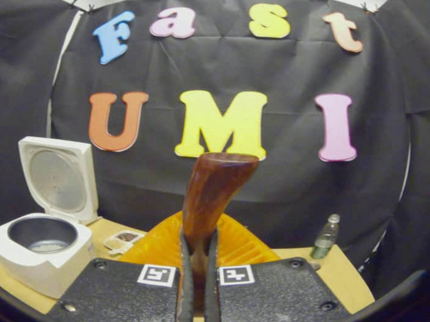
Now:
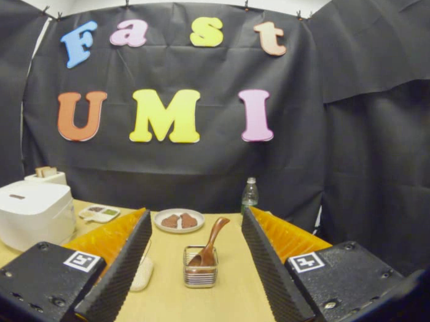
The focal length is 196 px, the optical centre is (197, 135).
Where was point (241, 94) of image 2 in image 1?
[318, 99]
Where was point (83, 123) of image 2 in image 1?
[119, 130]
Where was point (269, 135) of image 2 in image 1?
[351, 154]
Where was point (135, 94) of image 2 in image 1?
[183, 95]
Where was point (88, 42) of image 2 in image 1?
[125, 34]
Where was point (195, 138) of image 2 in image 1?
[260, 155]
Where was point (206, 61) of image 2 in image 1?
[271, 56]
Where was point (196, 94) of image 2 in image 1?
[262, 97]
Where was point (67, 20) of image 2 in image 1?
[100, 12]
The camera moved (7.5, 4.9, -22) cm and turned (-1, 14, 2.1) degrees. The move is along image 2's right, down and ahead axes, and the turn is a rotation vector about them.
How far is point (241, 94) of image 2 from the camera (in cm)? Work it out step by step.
Same point in image 1: (318, 99)
Lens distortion: too large to triangulate
Depth ≈ 96.1 cm
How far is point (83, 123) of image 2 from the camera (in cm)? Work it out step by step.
Same point in image 1: (119, 130)
Lens distortion: too large to triangulate
Depth ≈ 92.0 cm
